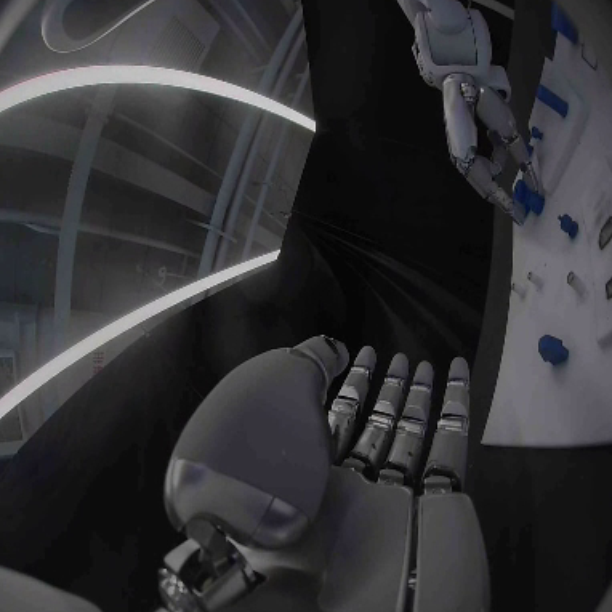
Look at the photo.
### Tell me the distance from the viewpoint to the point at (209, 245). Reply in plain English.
The point at (209, 245) appears at a camera distance of 2.43 meters.

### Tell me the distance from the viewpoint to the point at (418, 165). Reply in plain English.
The point at (418, 165) appears at a camera distance of 1.12 meters.

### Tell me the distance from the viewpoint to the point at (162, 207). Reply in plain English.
The point at (162, 207) appears at a camera distance of 1.95 meters.

